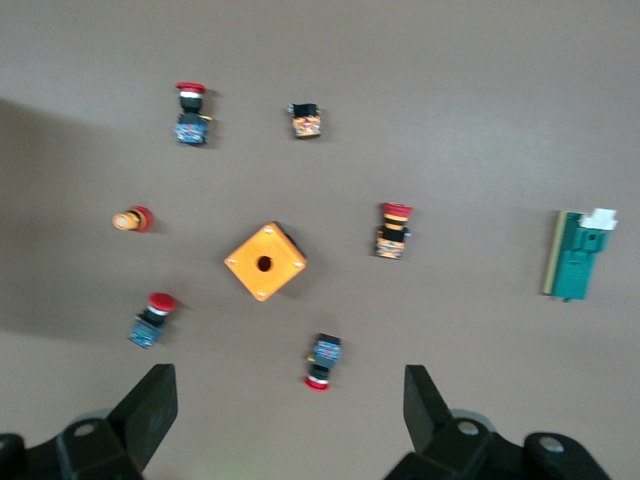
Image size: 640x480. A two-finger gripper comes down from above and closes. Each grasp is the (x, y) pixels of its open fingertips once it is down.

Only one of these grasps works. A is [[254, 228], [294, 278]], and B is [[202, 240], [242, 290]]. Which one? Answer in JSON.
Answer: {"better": "A", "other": "slips"}

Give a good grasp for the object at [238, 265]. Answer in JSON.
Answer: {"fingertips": [[244, 237], [296, 277]]}

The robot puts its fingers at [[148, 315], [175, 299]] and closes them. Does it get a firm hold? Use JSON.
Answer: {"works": false, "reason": "finger_hits_object"}

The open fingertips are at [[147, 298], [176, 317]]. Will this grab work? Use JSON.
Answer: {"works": true}

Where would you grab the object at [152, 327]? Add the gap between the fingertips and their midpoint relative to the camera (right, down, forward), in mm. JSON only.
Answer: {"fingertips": [[138, 308], [172, 326]], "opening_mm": 58, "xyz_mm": [-253, 110, 583]}

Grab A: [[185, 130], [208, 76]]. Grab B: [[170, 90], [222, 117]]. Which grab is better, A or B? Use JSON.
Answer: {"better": "B", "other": "finger_hits_object"}

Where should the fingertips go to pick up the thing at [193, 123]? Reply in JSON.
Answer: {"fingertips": [[176, 115], [216, 116]]}

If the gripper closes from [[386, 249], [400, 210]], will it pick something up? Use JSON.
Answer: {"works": false, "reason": "too_narrow"}

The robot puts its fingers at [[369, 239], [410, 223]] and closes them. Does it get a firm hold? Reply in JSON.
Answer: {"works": true}

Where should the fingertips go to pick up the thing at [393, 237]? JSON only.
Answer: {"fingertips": [[372, 225], [413, 234]]}

